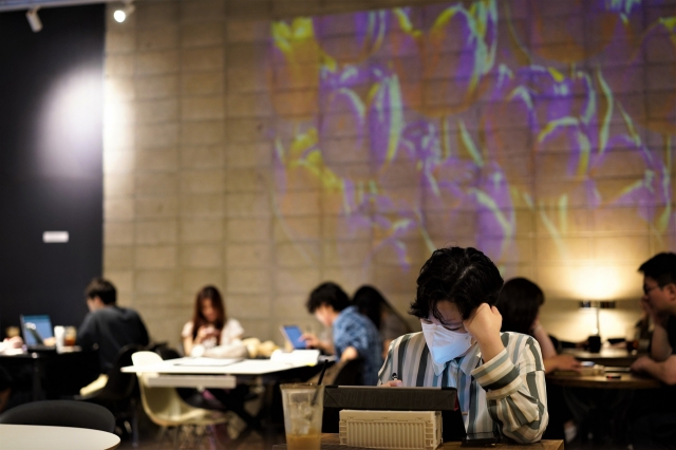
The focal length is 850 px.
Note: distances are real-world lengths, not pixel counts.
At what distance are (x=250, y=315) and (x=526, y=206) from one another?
3109 mm

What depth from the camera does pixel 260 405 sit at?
8680mm

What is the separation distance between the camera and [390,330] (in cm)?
776

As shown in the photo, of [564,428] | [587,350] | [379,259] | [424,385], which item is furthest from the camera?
[379,259]

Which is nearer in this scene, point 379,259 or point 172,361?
point 172,361

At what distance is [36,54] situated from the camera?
9.53 meters

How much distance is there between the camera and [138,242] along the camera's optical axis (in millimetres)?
9523

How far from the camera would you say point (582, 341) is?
800 cm

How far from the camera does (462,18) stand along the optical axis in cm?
867

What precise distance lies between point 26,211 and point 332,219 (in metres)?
3.41

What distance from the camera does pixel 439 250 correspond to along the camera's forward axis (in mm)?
2408

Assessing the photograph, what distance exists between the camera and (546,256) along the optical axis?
834 centimetres

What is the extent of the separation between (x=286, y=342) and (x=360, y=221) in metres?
1.48

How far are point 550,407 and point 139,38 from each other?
6.73 m

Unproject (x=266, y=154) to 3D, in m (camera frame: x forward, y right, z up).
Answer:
(9.16, -0.77, 0.76)

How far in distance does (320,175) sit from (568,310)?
287 cm

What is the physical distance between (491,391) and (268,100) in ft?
23.9

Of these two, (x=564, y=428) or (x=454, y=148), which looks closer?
(x=564, y=428)

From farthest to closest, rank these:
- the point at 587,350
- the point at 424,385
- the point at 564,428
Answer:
the point at 587,350, the point at 564,428, the point at 424,385

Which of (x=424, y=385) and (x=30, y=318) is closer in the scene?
(x=424, y=385)

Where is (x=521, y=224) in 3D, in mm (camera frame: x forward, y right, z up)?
(8398, 1814, 5)

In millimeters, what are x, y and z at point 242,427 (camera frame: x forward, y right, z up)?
(8172, -921, -1948)

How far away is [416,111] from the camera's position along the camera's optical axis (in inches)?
344
